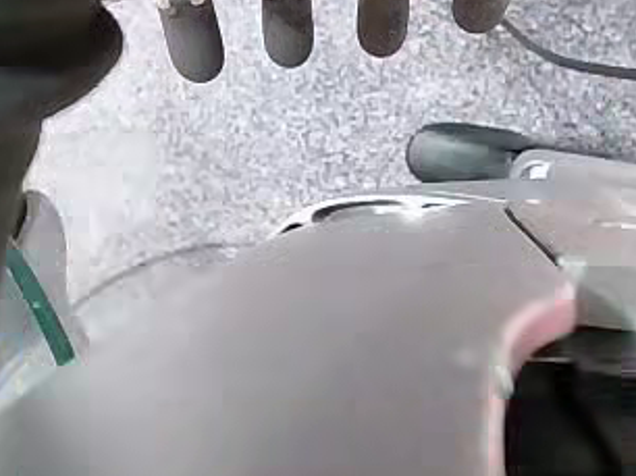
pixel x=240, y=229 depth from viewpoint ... 27.6 in
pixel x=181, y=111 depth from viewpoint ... 28.0 in
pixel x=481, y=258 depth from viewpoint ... 3.8 in
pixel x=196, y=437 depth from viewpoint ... 2.6 in
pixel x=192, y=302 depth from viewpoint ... 3.2 in
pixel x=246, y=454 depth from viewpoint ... 2.6 in
